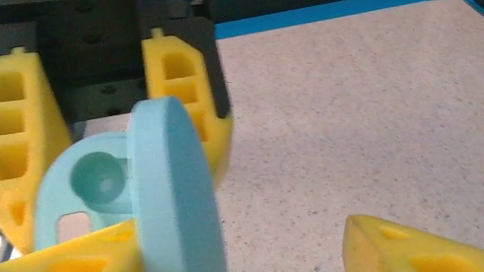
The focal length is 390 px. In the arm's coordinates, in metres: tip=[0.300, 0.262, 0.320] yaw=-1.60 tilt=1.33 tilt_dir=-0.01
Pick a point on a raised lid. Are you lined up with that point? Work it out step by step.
Raised lid: at (178, 216)
Going straight down, the gripper lands: below the picture
Gap right in the picture ≈ -0.013 m
Gap up in the picture ≈ -0.008 m (measured parallel to the ground, though from here the point appears above the landing spot)
Picture right, in the arm's axes = (cos(yaw), sin(yaw)) = (cos(-1.60), sin(-1.60)) = (-0.029, -1.000)
Picture up, in the arm's axes = (-sin(yaw), cos(yaw)) = (1.000, -0.029)
Move = gap right × picture right + gap up × picture up = -0.013 × (-0.029, -1.000) + (-0.008) × (1.000, -0.029) = (-0.008, 0.013) m
New position = tip + move = (0.300, 0.262) + (-0.008, 0.013) = (0.292, 0.275) m
Length of the move = √((-0.008)² + 0.013²) = 0.015 m
Lined up (within 0.02 m)? 0.015 < 0.02, so yes
